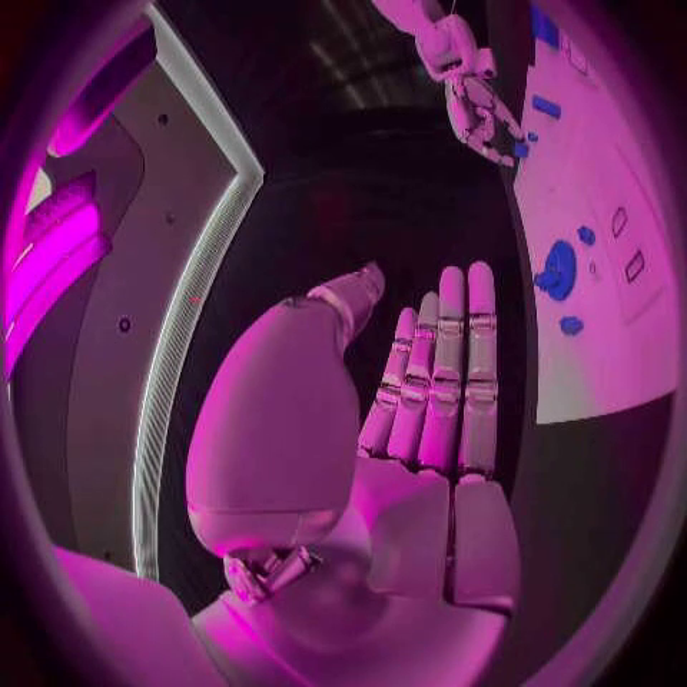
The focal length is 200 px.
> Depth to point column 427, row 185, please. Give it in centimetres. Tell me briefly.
I'd estimate 81.8 cm.
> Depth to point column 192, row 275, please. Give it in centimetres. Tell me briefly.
I'd estimate 106.4 cm.
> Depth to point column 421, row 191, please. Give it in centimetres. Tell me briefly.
I'd estimate 82.1 cm.
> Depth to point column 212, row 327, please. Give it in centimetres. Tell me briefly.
I'd estimate 102.3 cm.
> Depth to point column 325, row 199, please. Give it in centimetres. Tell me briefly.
I'd estimate 104.0 cm.
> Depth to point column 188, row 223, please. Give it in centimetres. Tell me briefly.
I'd estimate 101.3 cm.
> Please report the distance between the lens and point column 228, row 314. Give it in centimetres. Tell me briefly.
That's 100.9 cm.
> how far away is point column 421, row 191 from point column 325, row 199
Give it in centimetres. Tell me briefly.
~55.7 cm
